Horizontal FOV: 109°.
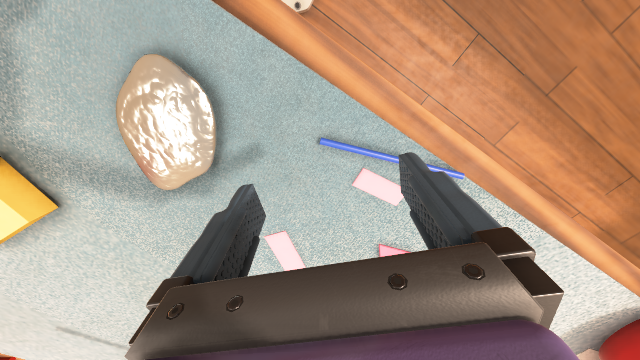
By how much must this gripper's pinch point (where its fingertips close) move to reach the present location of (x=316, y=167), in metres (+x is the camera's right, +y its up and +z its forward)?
(-0.011, 0.027, 0.255)

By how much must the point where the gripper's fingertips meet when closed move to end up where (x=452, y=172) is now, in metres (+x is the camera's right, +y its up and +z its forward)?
(0.226, 0.018, 0.245)

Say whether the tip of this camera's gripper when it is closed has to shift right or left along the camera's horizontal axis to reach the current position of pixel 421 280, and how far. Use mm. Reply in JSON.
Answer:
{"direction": "right", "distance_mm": 20}

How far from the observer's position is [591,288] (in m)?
0.548

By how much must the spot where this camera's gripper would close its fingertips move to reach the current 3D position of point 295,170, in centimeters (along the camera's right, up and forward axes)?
(-4.9, 2.2, 25.9)

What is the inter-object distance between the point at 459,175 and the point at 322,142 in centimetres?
24.7

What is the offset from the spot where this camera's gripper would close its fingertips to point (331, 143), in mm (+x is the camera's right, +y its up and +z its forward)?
(14, 65, 222)

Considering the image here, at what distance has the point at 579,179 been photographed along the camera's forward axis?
4.026 ft

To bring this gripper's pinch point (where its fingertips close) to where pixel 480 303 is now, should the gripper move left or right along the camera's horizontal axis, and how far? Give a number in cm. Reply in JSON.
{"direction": "right", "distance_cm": 2.9}

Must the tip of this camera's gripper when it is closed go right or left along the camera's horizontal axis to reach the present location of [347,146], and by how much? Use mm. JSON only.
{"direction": "right", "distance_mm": 41}

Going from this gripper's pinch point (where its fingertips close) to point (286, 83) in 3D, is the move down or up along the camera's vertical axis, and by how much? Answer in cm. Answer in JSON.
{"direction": "up", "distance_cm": 15.0}

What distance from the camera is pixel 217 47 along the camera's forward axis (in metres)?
0.323

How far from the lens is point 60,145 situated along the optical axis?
0.397m

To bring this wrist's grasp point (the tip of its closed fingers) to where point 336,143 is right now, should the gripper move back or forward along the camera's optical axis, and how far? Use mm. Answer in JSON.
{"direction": "forward", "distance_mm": 223}

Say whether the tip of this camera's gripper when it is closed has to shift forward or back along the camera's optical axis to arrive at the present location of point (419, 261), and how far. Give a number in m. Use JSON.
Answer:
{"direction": "back", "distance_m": 0.093}

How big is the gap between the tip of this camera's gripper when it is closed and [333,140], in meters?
0.238

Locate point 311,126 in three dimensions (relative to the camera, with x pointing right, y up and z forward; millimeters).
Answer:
(-14, 88, 374)

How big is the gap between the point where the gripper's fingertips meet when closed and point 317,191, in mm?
280
